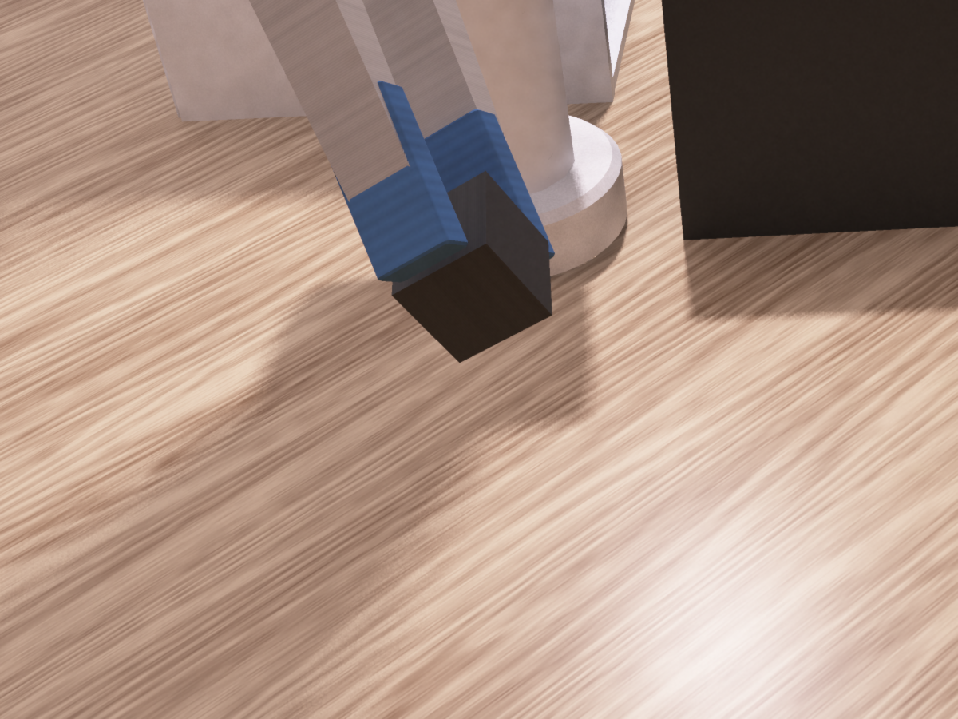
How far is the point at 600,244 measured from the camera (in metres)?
0.730

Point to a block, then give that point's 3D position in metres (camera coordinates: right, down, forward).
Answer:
(483, 275), at (0.001, -0.016, 0.310)

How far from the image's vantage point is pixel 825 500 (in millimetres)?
593

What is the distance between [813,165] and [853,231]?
3.9 cm

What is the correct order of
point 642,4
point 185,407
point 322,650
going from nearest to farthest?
1. point 322,650
2. point 185,407
3. point 642,4

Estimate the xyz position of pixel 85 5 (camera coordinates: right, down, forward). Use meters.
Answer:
(-0.256, -0.230, 1.049)

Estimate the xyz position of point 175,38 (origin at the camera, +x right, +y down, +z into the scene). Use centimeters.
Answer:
(-16.3, -17.2, 86.9)

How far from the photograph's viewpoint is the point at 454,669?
21.91 inches

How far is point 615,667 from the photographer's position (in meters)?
0.546

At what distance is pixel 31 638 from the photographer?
600 mm

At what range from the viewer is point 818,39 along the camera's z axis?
66.6cm

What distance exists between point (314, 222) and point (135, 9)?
0.312 metres

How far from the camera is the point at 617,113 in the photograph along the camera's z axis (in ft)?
2.741

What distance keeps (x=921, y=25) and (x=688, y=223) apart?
13.5 centimetres

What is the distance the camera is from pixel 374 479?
640mm

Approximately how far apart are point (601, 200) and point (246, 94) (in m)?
0.255

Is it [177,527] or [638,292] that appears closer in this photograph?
[177,527]

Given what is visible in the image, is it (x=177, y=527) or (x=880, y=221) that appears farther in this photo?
(x=880, y=221)
